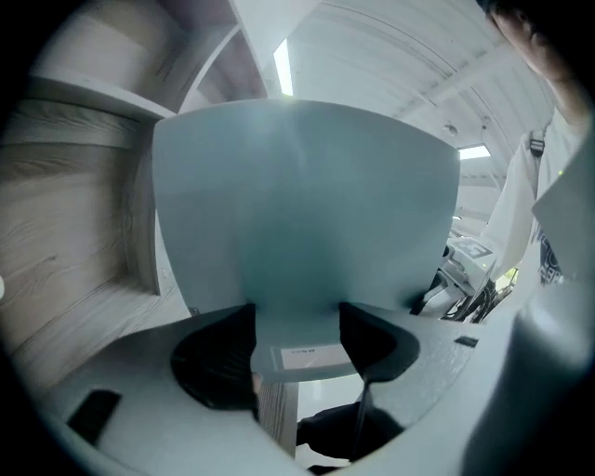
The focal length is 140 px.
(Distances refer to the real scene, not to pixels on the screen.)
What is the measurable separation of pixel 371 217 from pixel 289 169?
2.21 inches

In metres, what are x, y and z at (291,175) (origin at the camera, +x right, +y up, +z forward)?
(-0.004, 0.034, 0.072)

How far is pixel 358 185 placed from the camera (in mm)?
74

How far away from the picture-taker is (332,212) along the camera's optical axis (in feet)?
0.26

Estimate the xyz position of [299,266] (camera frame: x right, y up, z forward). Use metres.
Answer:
(0.000, -0.019, 0.091)

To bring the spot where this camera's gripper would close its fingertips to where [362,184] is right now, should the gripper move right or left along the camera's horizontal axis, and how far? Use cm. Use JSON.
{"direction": "right", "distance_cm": 2.8}

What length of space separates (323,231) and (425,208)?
0.08 metres

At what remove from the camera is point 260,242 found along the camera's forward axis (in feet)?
0.28

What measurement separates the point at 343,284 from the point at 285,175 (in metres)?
0.08

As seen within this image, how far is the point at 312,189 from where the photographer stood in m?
0.07

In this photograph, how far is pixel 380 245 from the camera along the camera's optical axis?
0.286 ft

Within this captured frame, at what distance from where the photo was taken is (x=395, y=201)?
7.7 cm

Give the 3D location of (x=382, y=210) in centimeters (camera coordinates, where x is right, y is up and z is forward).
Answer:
(5.2, 1.7, 8.0)

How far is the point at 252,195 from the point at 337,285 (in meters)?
0.08

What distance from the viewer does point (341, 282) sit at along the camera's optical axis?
9.5 cm

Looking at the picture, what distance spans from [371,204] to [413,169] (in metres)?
0.04

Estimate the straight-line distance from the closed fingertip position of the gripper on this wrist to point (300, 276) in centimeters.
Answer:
3.2

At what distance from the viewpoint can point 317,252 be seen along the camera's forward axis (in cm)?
8.8

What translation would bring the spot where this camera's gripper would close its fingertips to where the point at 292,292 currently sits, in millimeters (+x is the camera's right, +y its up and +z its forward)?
(-13, 14, -14)

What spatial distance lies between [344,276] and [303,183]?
67 millimetres

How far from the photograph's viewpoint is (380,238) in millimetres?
85

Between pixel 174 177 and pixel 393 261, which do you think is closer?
pixel 174 177
